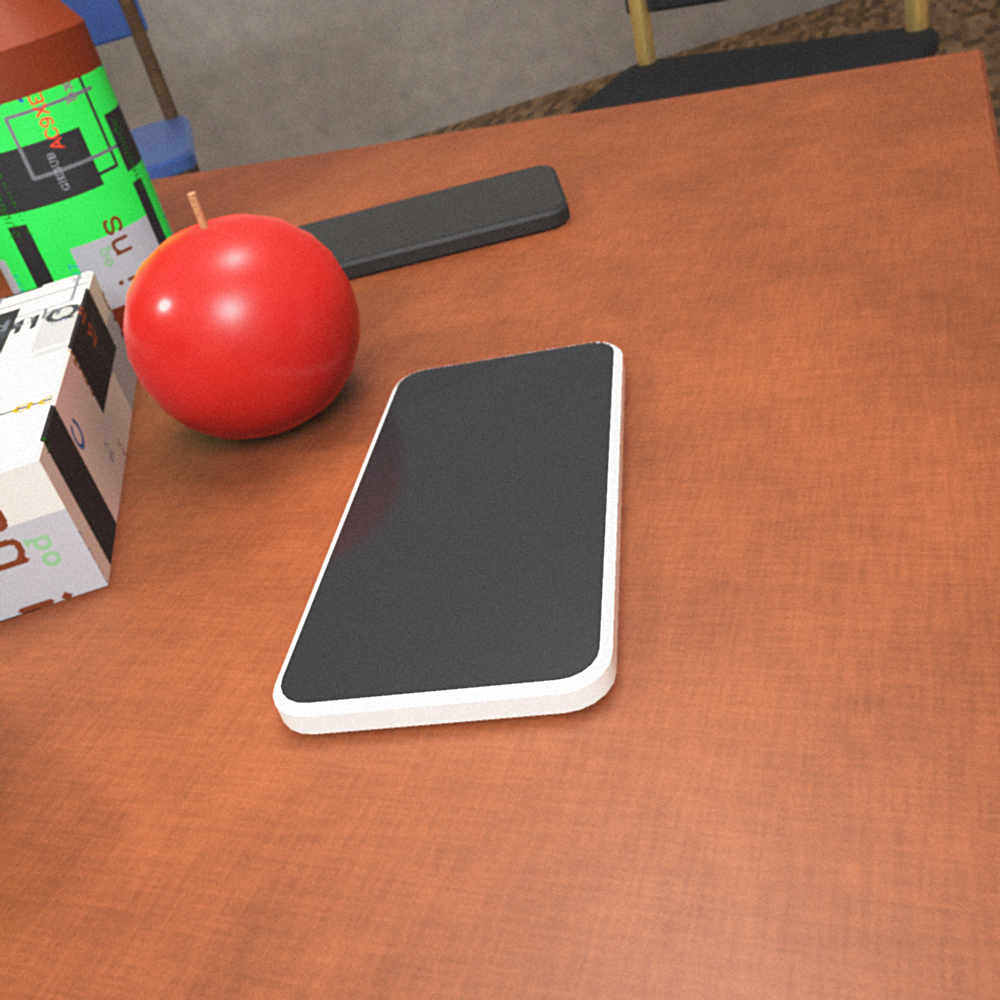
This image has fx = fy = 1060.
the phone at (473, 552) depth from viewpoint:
238 mm
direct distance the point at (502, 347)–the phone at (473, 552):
123 mm
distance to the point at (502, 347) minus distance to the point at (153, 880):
153 mm
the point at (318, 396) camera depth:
311 mm
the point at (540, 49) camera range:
3458 mm
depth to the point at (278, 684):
216 mm
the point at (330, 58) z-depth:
3295 mm
